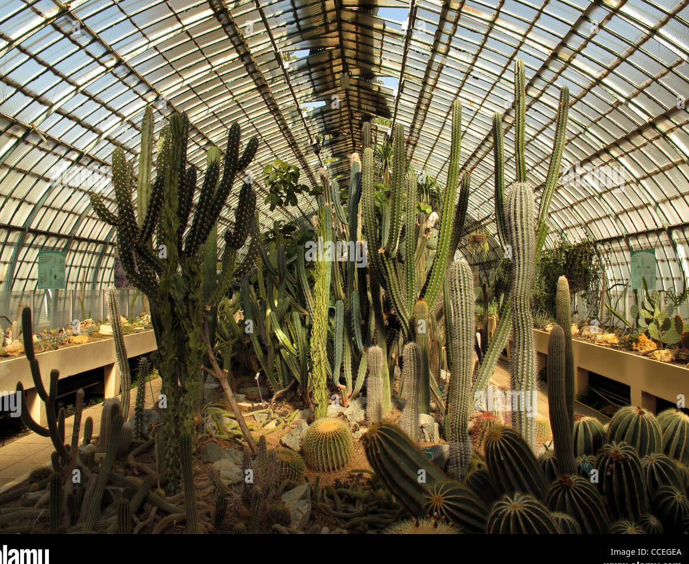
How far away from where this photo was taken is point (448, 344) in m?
6.00

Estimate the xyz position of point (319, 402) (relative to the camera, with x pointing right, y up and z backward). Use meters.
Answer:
(-0.29, -1.37, -5.69)

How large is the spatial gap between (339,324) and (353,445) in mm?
1539

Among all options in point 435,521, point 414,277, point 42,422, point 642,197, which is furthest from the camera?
point 642,197

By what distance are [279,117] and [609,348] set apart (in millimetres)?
14012

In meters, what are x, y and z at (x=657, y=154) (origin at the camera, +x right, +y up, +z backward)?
(8.42, 3.44, -13.61)

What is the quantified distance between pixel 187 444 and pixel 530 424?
8.21 feet

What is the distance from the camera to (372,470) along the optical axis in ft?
14.6

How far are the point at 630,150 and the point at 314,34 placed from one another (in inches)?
375

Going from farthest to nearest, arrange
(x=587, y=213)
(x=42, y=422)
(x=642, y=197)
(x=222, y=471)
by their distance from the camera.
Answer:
1. (x=587, y=213)
2. (x=642, y=197)
3. (x=42, y=422)
4. (x=222, y=471)

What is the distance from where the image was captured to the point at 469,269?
161 inches

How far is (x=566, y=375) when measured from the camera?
3395mm

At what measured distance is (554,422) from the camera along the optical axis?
3.27 meters

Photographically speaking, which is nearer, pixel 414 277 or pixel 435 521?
pixel 435 521

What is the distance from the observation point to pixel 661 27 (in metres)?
9.88

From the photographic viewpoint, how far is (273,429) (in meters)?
5.83

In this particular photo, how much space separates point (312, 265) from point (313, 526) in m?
4.46

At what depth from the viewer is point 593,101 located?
13.5m

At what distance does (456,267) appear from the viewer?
4109 mm

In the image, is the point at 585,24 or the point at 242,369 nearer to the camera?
the point at 242,369

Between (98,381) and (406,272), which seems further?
(98,381)

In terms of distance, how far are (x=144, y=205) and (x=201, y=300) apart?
1.18 meters

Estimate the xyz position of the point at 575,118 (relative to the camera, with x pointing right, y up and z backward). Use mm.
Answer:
(6868, 4876, -14982)
